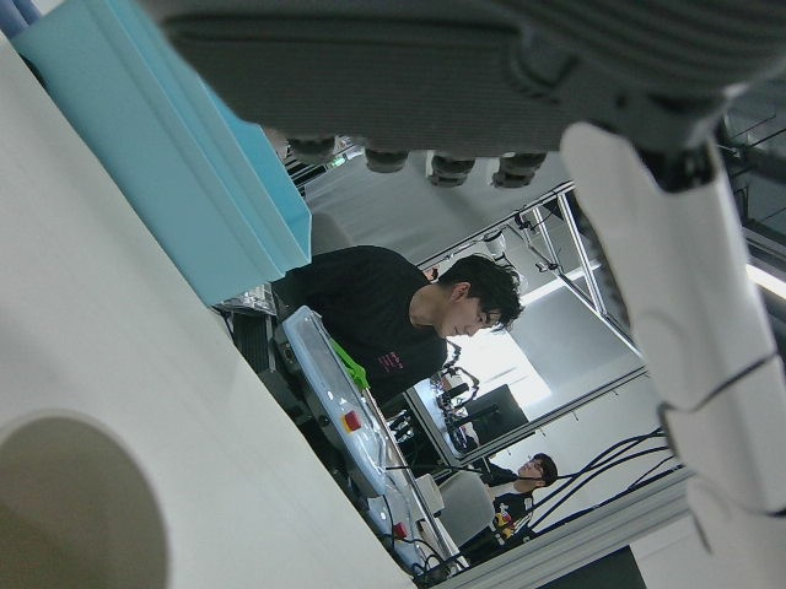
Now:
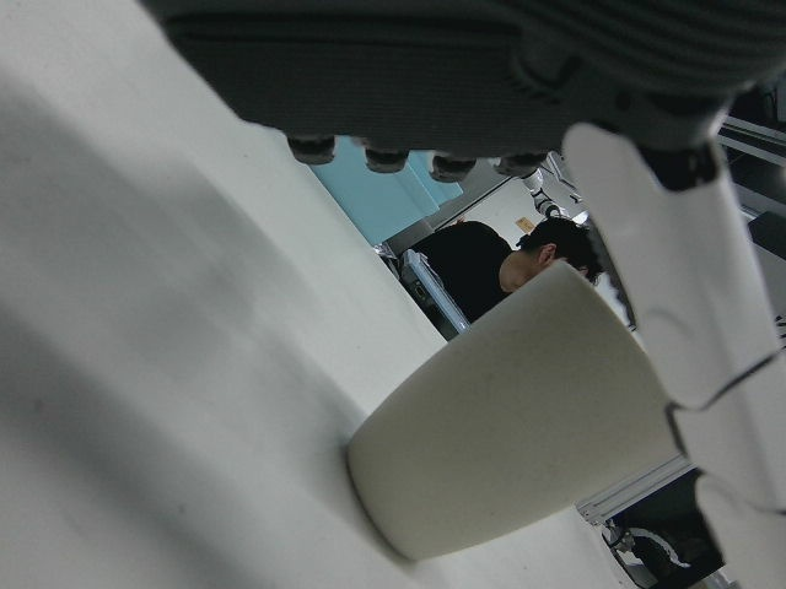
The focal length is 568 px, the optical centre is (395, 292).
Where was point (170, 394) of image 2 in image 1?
out of view
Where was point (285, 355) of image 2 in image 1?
out of view
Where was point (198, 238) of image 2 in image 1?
out of view
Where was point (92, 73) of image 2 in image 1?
out of view
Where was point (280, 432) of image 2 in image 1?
out of view
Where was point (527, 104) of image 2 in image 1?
on the gripper
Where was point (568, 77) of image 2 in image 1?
on the gripper
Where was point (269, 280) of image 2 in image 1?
out of view
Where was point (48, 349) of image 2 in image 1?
out of view
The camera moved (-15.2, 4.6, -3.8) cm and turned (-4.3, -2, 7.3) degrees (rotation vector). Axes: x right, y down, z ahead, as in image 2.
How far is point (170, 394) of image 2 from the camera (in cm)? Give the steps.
Match in image 1: out of view, so can't triangulate
Depth ≈ 14.2 cm
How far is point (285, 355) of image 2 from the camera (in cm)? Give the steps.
Match in image 1: out of view, so can't triangulate
Depth ≈ 22.5 cm
